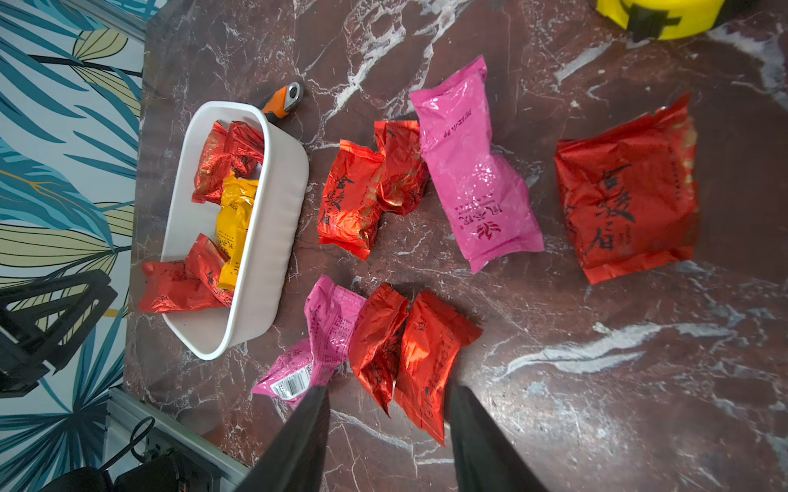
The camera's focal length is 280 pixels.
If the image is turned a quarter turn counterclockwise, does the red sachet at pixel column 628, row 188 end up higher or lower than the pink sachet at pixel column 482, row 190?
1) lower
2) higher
2
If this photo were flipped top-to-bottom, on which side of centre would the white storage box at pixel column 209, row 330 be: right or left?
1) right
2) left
2
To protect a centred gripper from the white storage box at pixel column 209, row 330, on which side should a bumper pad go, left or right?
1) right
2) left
2
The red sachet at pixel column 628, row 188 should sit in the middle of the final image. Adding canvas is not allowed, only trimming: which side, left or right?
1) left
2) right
1
